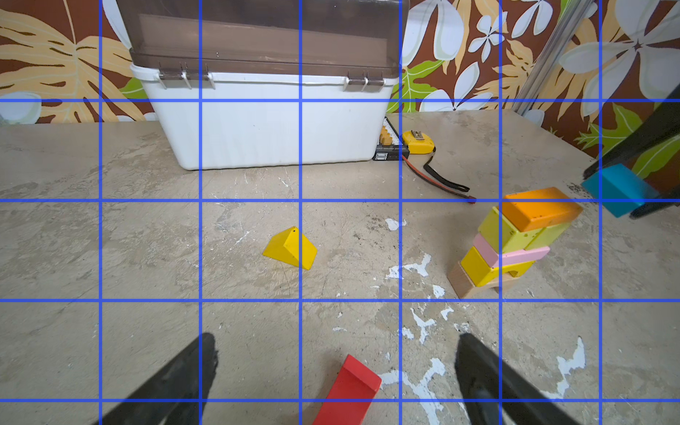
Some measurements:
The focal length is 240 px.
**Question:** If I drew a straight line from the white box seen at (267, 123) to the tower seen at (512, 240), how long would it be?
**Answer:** Roughly 12.1 in

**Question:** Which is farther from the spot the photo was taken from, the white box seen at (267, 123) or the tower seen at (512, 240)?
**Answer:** The white box

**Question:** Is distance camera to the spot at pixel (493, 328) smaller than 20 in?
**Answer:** Yes

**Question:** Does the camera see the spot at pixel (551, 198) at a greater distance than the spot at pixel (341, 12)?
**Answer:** No

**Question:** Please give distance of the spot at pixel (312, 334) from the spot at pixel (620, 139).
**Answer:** Roughly 31.1 in

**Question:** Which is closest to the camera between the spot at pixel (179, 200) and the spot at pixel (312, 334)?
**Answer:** The spot at pixel (312, 334)

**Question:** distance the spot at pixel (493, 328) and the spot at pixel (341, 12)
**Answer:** Roughly 14.2 in

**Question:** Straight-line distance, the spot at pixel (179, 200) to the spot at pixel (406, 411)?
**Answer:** Roughly 13.3 in

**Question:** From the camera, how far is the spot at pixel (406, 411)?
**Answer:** Roughly 7.8 in

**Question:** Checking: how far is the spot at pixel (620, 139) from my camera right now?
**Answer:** Roughly 22.2 in

